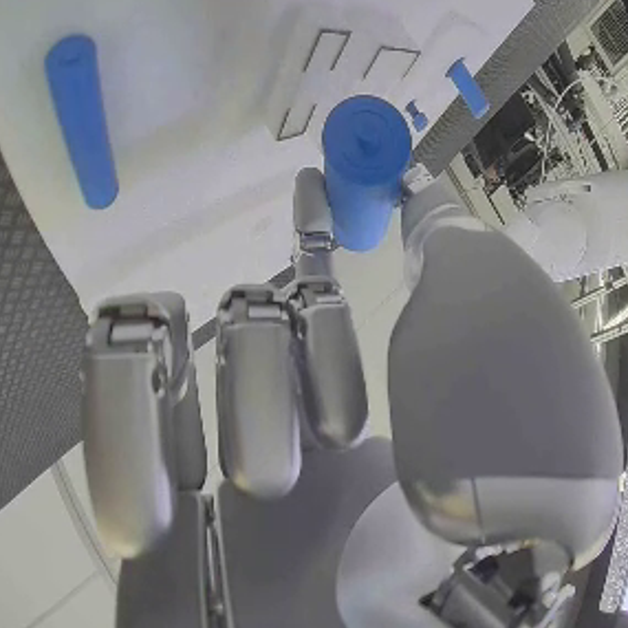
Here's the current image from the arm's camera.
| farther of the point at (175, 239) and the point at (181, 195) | The point at (175, 239) |
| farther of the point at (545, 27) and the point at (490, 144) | The point at (490, 144) |
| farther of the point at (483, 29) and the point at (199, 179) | The point at (483, 29) |
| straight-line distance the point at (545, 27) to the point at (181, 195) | 47.5 centimetres |
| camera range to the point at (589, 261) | 27.1 centimetres |
